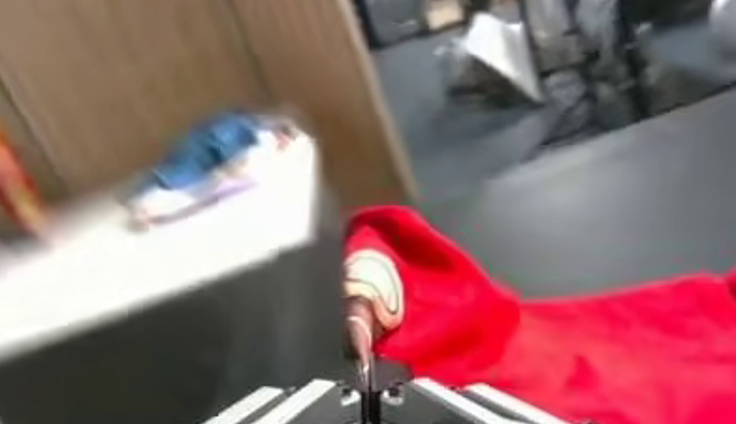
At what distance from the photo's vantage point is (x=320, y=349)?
43.9 centimetres

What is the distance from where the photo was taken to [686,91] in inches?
103.14

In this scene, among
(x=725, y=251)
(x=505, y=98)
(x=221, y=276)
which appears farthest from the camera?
(x=505, y=98)

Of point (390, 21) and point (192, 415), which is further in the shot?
point (390, 21)

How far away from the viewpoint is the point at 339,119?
1.092 meters

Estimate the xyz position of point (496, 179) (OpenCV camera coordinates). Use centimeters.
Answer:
(11.9, -3.0, 58.7)

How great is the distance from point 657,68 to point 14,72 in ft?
8.782

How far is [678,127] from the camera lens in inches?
21.73

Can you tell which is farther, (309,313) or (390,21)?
(390,21)

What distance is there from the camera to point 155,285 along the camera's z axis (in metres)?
0.667

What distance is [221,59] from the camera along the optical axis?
1325 millimetres

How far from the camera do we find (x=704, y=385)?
10.76 inches

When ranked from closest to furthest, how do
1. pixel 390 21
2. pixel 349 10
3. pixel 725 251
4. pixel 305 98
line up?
pixel 725 251, pixel 349 10, pixel 305 98, pixel 390 21

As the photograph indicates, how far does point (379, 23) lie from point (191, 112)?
5.109 meters

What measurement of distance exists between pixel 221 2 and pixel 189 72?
16.1 centimetres

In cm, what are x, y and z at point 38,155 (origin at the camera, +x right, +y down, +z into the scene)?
(-68.8, -11.8, 125.7)

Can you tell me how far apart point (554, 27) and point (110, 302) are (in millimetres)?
3144

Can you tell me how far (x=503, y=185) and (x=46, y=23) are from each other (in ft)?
3.421

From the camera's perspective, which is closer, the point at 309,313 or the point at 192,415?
the point at 192,415

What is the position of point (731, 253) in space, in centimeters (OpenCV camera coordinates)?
(21.8, 2.5, 38.0)

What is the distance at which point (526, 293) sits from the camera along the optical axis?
1.363ft

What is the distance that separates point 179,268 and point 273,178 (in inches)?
9.04

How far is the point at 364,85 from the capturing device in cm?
98.3
